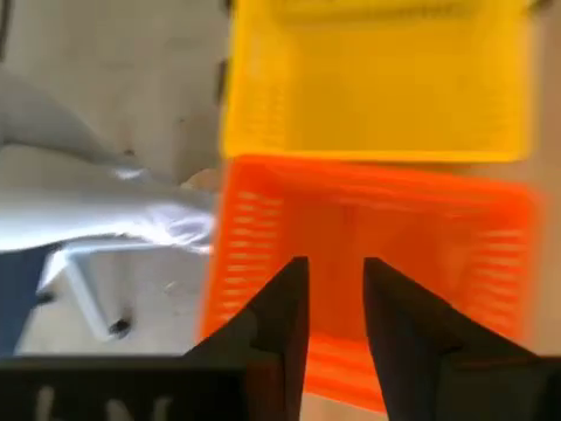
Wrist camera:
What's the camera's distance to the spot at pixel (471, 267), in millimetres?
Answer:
Around 216 millimetres
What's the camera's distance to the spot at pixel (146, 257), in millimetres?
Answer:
Around 1350 millimetres
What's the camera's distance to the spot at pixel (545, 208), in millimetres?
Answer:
Around 324 millimetres
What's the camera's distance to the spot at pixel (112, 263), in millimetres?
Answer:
Around 1386 millimetres
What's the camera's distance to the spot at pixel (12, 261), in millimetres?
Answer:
Around 990 millimetres
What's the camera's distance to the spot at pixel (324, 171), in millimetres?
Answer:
Around 193 millimetres
